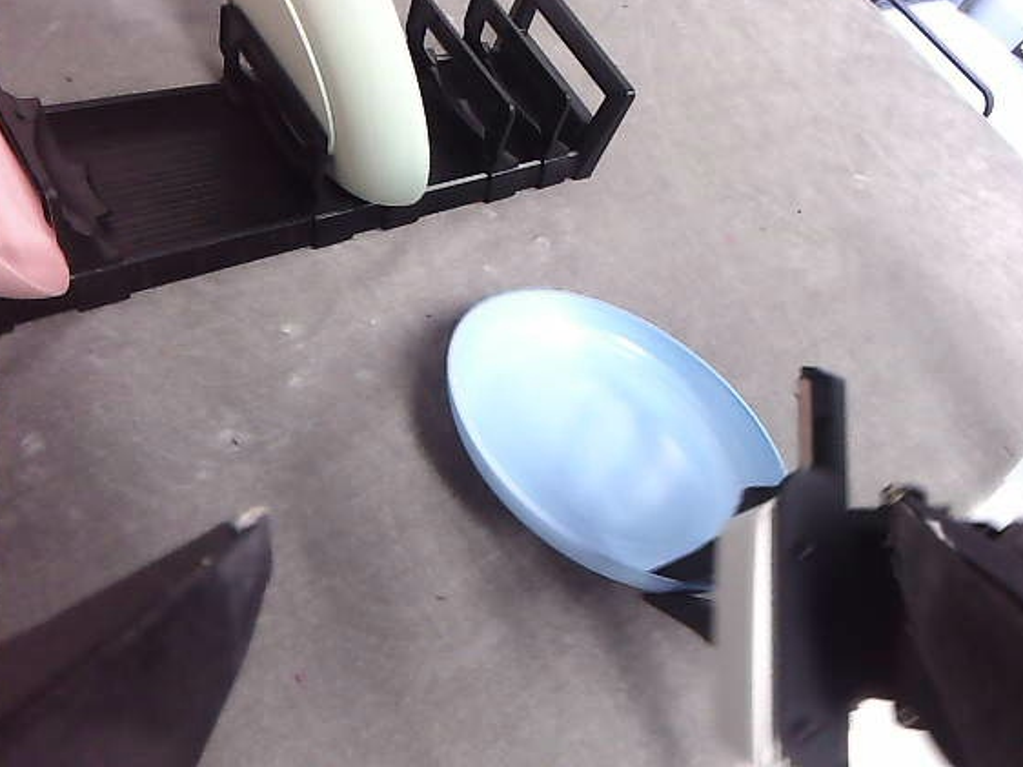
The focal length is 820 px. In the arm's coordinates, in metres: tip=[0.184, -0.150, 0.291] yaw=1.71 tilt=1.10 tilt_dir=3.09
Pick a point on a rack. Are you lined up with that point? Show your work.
Rack: pixel (172, 166)
Where the gripper would land if it went straight down: below the picture
Error right in the picture ≈ -0.150 m
Error up in the picture ≈ 0.308 m
Picture right, in the arm's axes = (cos(yaw), sin(yaw)) = (cos(1.71), sin(1.71)) = (-0.139, 0.990)
Picture up, in the arm's axes = (-sin(yaw), cos(yaw)) = (-0.990, -0.139)
Move = error right × picture right + error up × picture up = -0.150 × (-0.139, 0.990) + 0.308 × (-0.990, -0.139) = (-0.284, -0.191) m
New position = tip + move = (0.184, -0.150) + (-0.284, -0.191) = (-0.100, -0.341) m
Distance to move = √((-0.284)² + (-0.191)²) = 0.342 m
Lined up (within 0.02 m)? 0.342 ≥ 0.02, so no
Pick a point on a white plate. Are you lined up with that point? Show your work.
White plate: pixel (324, 40)
Where the gripper would land if it went straight down: below the picture
Error right in the picture ≈ -0.076 m
Error up in the picture ≈ 0.262 m
Picture right, in the arm's axes = (cos(yaw), sin(yaw)) = (cos(1.71), sin(1.71)) = (-0.139, 0.990)
Picture up, in the arm's axes = (-sin(yaw), cos(yaw)) = (-0.990, -0.139)
Move = error right × picture right + error up × picture up = -0.076 × (-0.139, 0.990) + 0.262 × (-0.990, -0.139) = (-0.249, -0.112) m
New position = tip + move = (0.184, -0.150) + (-0.249, -0.112) = (-0.065, -0.262) m
Distance to move = √((-0.249)² + (-0.112)²) = 0.273 m
Lined up (within 0.02 m)? 0.273 ≥ 0.02, so no
